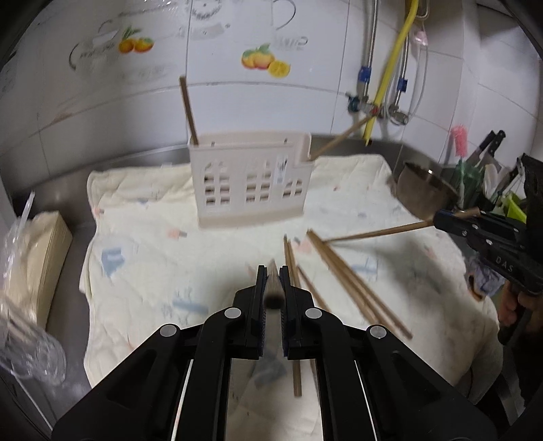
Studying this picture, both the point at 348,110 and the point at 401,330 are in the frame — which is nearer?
the point at 401,330

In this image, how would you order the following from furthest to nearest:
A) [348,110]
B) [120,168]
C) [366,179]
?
[366,179] > [348,110] > [120,168]

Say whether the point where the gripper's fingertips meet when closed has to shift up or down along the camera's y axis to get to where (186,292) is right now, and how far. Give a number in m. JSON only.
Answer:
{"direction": "down", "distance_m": 0.058}

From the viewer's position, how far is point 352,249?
0.329 m

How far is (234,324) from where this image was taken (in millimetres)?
71

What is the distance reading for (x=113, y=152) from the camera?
0.294 meters

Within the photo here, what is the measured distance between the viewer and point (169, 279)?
24.9 cm

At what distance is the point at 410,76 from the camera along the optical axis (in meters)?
0.433

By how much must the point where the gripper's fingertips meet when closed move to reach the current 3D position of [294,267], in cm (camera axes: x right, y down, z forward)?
(2.9, 3.2, 15.5)

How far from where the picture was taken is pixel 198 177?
276mm

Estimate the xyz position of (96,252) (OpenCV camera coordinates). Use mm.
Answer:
(-276, 52, 235)

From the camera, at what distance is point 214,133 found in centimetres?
30.0

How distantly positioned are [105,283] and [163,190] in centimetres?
19.3

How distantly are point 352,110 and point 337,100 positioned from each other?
53 mm

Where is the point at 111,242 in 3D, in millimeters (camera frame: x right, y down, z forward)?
(-262, 37, 262)

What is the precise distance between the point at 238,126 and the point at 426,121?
22.49 inches

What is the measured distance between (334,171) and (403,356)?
1.590 feet

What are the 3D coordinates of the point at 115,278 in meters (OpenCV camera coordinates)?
(-0.224, 0.084, 0.226)

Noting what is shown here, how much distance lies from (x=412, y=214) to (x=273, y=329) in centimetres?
42.8

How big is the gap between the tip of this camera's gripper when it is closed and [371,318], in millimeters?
182

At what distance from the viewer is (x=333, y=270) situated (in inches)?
11.34

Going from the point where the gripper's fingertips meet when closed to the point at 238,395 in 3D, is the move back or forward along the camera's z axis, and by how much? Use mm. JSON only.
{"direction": "forward", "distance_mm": 19}

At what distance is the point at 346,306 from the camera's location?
0.244 meters

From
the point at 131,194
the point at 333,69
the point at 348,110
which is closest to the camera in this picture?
the point at 131,194

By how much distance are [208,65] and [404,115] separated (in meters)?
0.476

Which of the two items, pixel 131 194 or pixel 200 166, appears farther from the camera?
pixel 131 194

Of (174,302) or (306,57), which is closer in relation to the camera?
(174,302)
